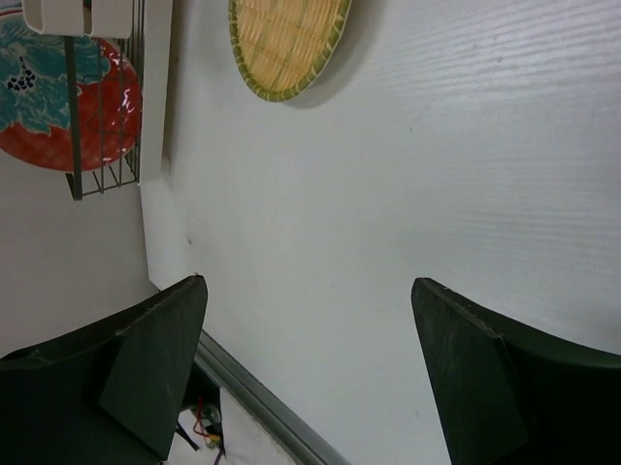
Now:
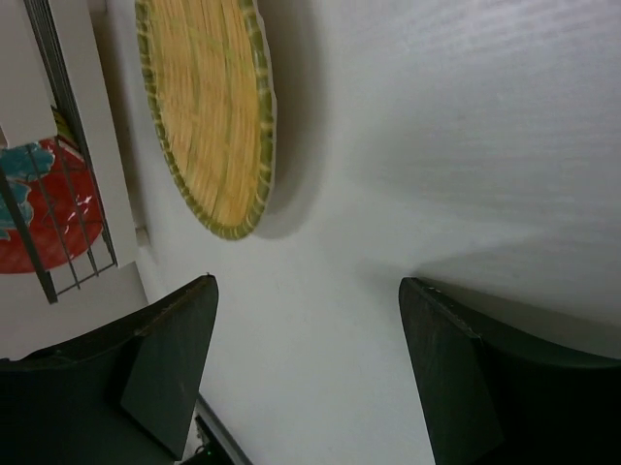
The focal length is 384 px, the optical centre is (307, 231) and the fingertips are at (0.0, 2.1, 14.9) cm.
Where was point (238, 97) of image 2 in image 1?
out of view
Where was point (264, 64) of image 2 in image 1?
out of view
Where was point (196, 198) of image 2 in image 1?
[257, 79]
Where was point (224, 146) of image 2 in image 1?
[294, 31]
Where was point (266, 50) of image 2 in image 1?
out of view
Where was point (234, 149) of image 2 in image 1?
[304, 28]
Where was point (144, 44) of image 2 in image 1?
out of view
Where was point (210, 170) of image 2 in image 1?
[275, 55]
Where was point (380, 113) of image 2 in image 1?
out of view
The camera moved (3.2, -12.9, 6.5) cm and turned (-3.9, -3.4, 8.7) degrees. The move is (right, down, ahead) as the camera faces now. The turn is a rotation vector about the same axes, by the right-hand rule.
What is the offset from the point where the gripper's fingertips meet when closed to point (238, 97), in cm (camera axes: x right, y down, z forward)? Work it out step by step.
Same point in image 1: out of view, so can't triangulate
Depth by eye ≈ 19.7 cm
Right of the camera = (x − centre x) × depth / focal length = (238 − 307) × 19.7 / 384 = -3.5 cm
Down from the camera = (y − centre y) × depth / focal length = (97 − 231) × 19.7 / 384 = -6.9 cm
Offset = (right, down, depth) − fingertips = (-3.5, -6.9, 19.7) − (0.0, 2.1, 14.9) = (-3.5, -9.0, 4.8) cm
Is that point where the fingertips would close? no
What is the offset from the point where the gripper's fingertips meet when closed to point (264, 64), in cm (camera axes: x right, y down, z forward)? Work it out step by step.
Same point in image 1: out of view, so can't triangulate
Depth by eye ≈ 14.7 cm
Right of the camera = (x − centre x) × depth / focal length = (264 − 307) × 14.7 / 384 = -1.6 cm
Down from the camera = (y − centre y) × depth / focal length = (64 − 231) × 14.7 / 384 = -6.4 cm
Offset = (right, down, depth) − fingertips = (-1.6, -6.4, 14.7) − (0.0, 2.1, 14.9) = (-1.6, -8.5, -0.2) cm
Is that point where the fingertips would close? no
